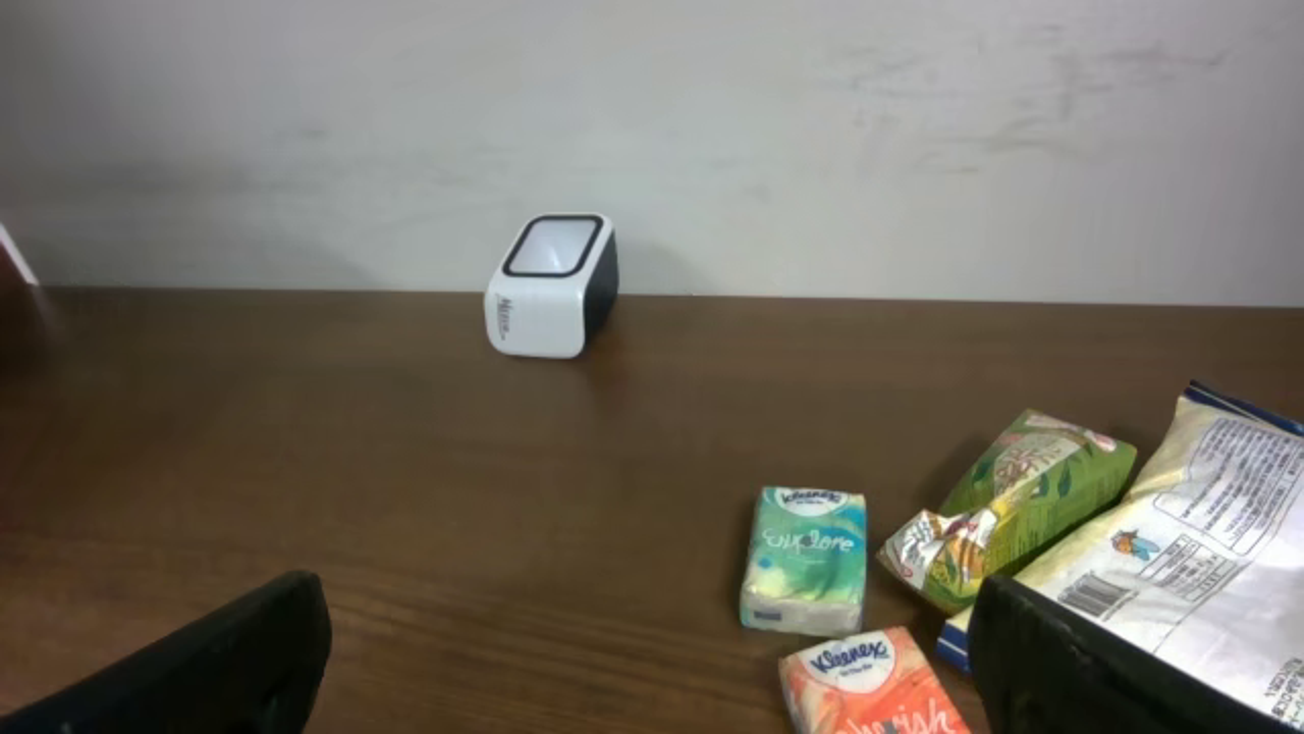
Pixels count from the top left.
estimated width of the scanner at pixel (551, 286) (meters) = 0.12
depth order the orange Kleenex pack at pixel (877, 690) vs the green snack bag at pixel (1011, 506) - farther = green snack bag
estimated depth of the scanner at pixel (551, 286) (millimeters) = 533
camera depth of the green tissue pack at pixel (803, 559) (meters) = 0.30
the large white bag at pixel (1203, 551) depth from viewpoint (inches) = 10
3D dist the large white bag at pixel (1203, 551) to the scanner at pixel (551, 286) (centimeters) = 43
